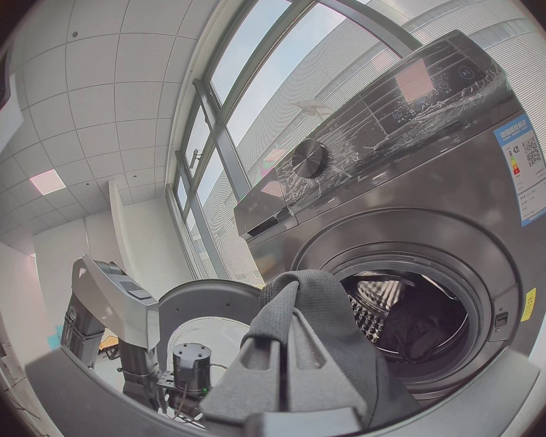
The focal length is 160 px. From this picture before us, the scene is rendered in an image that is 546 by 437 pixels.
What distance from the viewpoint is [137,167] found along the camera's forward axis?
2.377 meters

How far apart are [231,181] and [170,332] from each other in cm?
126.5

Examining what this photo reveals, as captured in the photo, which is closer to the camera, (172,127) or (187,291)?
(187,291)

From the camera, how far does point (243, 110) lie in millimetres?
1325

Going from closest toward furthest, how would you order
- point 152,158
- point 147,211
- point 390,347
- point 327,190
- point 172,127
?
point 327,190 → point 390,347 → point 172,127 → point 152,158 → point 147,211

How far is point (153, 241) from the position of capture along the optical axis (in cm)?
301.8

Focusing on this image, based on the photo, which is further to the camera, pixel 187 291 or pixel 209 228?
pixel 209 228

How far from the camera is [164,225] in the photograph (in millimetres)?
3252

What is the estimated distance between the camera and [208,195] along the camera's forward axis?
2243mm

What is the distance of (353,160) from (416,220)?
0.110 metres

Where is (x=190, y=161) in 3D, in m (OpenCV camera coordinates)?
(-1.370, -0.953, 2.435)

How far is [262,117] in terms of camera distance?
3.931ft

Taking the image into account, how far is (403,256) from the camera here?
0.569 ft

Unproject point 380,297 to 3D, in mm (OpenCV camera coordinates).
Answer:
(388, 288, 475)

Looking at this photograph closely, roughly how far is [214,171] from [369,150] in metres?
2.038

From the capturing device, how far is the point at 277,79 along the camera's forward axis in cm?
99.7

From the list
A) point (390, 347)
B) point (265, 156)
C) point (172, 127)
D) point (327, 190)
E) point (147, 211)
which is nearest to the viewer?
point (327, 190)

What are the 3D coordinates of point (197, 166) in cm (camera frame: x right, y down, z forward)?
(-112.0, -77.0, 221.9)

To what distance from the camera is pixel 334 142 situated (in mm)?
200

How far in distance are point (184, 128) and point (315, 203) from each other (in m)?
2.932

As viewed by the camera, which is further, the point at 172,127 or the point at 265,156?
the point at 172,127

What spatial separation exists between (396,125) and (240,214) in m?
0.379

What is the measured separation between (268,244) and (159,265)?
3623 millimetres
